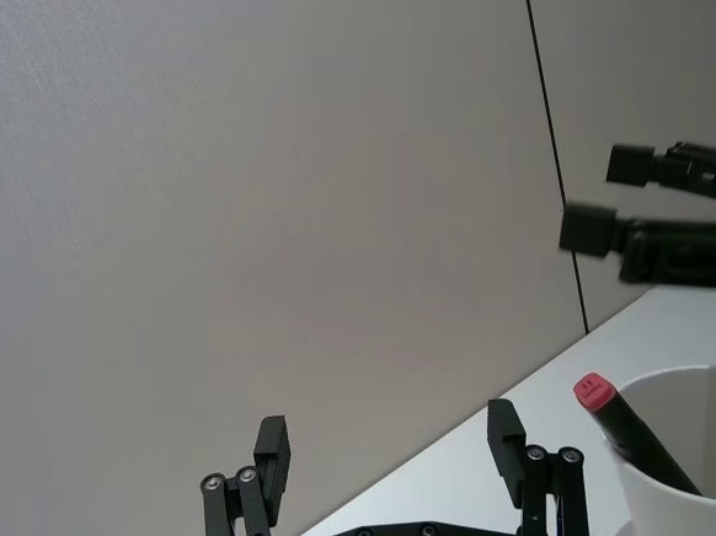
### How far does the camera sit from the pen holder at (x=699, y=532)? Roughly is fine. Tell me briefly.
The pen holder at (x=699, y=532) sits about 7 inches away.

### How far does the camera sit from the spot at pixel (x=492, y=478)? Roughly is fine. Tell me briefly.
The spot at pixel (x=492, y=478) sits about 14 inches away.

### How far does the camera sit from the red cap at (x=594, y=392)? Roughly is fine. Tell me briefly.
The red cap at (x=594, y=392) sits about 7 inches away.

